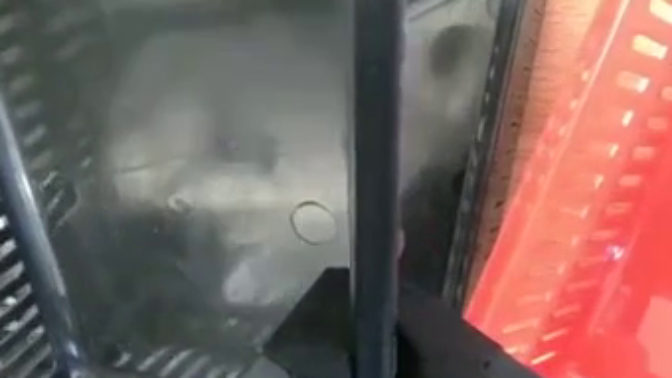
Query: Estimate depth: point 64,293.
Result: Close to 20.8 centimeters.
Query: How far is point 64,293 from point 198,173?
Result: Around 6.9 centimeters.
Query: Let me check the distance from point 250,62 to point 186,307.
Result: 8.3 centimeters or so.
Query: Find the depth of point 186,307.
Result: It's about 20.2 centimeters away.
Query: Can you see whether point 80,301 or point 362,278 is farther from the camera?
Result: Point 80,301.
